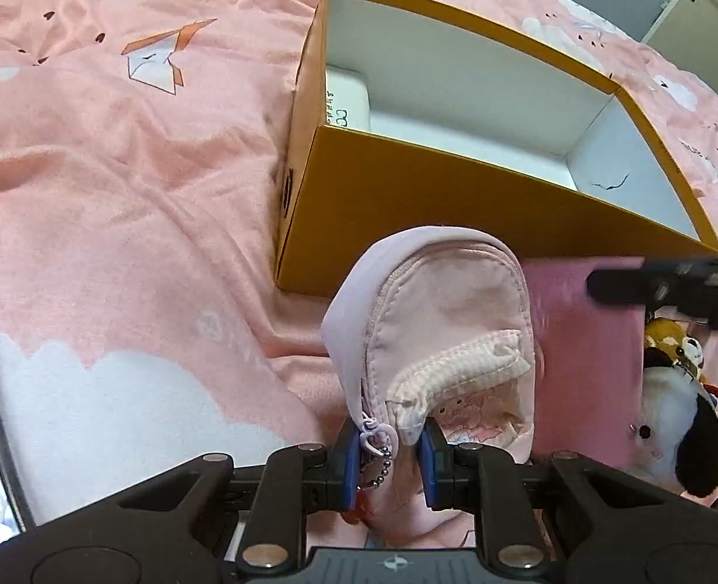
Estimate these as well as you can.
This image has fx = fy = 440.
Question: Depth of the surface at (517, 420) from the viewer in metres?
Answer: 0.155

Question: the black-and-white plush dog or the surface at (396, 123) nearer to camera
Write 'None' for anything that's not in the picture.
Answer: black-and-white plush dog

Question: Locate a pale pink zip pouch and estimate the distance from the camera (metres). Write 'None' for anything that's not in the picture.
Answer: (439, 309), 0.142 metres

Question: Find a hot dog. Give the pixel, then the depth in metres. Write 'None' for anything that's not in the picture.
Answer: None

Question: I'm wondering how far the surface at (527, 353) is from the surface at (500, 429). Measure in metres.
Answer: 0.031

